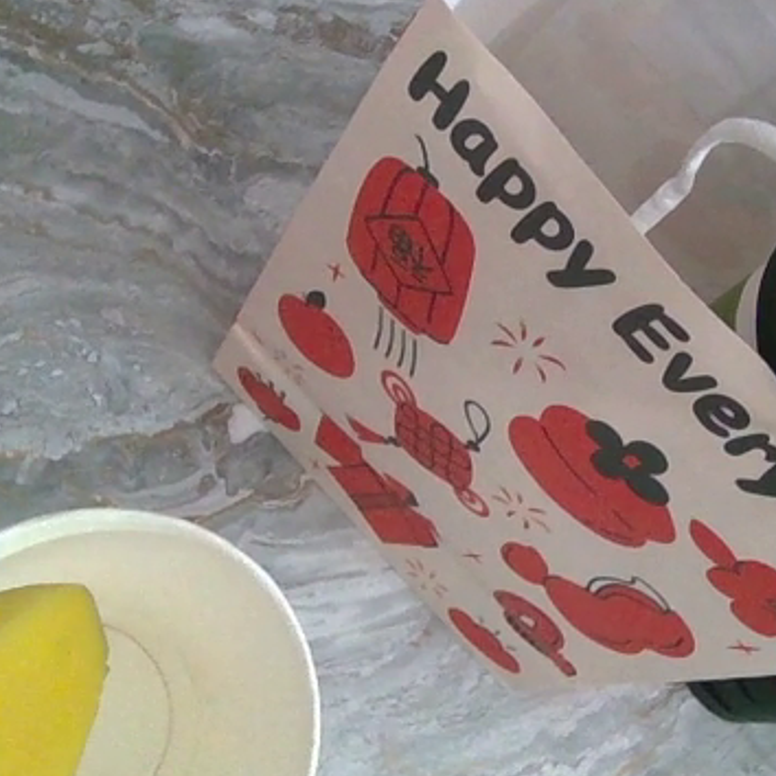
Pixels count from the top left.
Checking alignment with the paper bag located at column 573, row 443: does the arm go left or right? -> Right
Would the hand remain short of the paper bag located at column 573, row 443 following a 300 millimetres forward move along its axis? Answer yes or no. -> No
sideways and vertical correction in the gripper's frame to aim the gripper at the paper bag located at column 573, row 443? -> Right: 13 millimetres, down: 71 millimetres
